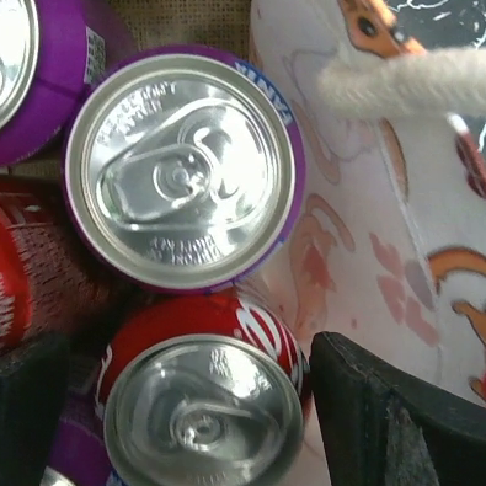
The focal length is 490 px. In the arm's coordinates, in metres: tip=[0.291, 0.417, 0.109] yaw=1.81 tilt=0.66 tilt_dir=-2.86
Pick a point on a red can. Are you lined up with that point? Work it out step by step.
Red can: at (203, 417)
Going straight down, the gripper lands at: (190, 340)
Error right in the picture ≈ 0.005 m
Error up in the picture ≈ -0.014 m
Picture right, in the arm's axes = (cos(yaw), sin(yaw)) = (cos(1.81), sin(1.81)) = (-0.237, 0.972)
Picture up, in the arm's axes = (-sin(yaw), cos(yaw)) = (-0.972, -0.237)
Move = error right × picture right + error up × picture up = 0.005 × (-0.237, 0.972) + (-0.014) × (-0.972, -0.237) = (0.012, 0.008) m
Goal = tip + move = (0.291, 0.417) + (0.012, 0.008) = (0.303, 0.425) m
Length of the move = √(0.012² + 0.008²) = 0.014 m
Lined up (within 0.02 m)? 0.014 < 0.02, so yes
